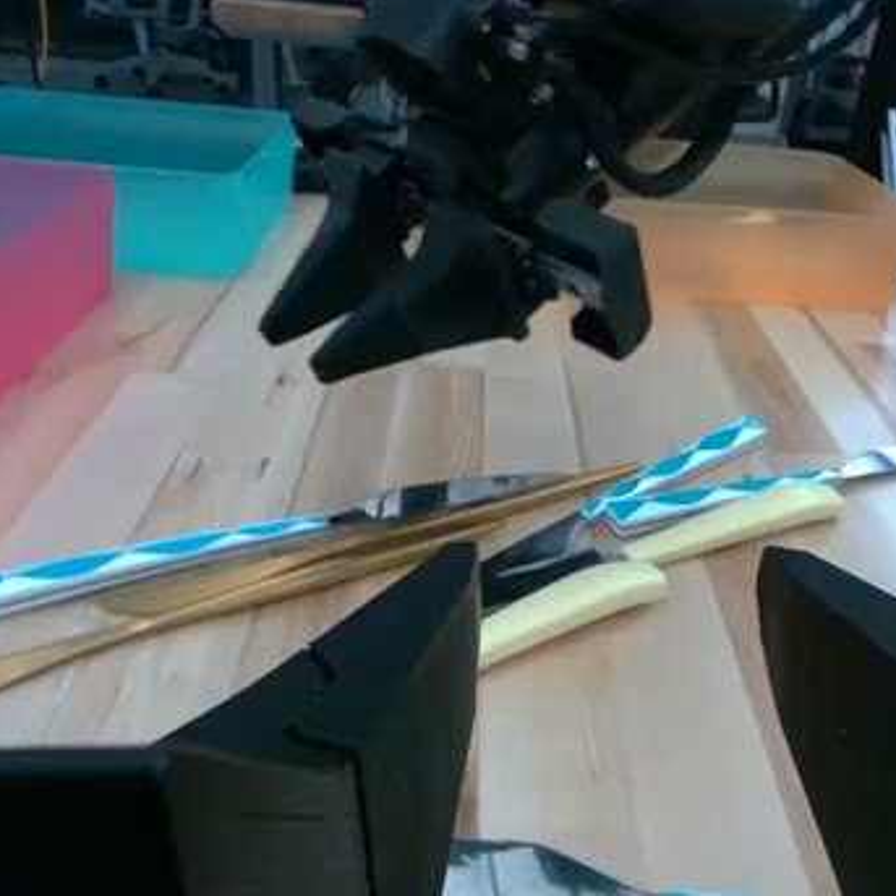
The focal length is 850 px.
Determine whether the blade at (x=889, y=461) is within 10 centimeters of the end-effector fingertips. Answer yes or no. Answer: No
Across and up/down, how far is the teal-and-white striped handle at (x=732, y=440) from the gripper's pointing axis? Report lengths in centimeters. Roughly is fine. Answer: right by 8 / down by 8
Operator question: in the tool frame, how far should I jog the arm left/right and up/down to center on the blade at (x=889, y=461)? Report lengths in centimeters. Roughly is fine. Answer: right by 15 / down by 9
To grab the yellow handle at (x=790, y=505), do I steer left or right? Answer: right
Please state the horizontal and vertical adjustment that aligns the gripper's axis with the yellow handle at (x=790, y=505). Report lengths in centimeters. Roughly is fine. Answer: right by 9 / down by 9
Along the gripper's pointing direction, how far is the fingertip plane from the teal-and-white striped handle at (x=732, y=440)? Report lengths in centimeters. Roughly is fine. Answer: 27
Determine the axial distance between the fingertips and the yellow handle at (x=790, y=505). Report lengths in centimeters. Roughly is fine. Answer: 22
